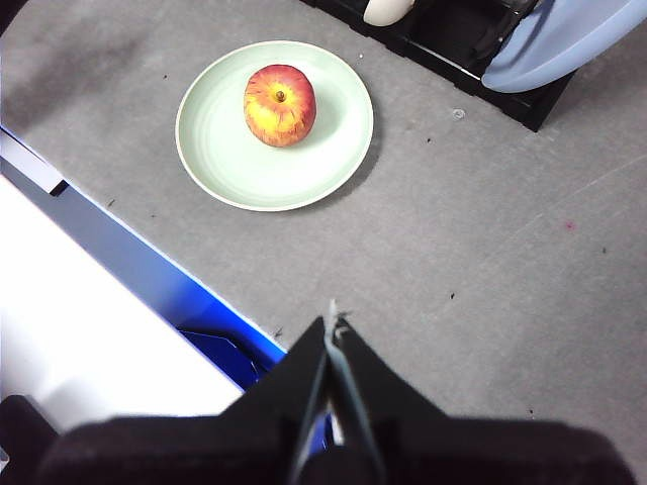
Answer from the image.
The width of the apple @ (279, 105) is 0.07m.
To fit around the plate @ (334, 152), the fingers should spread 0.20m.
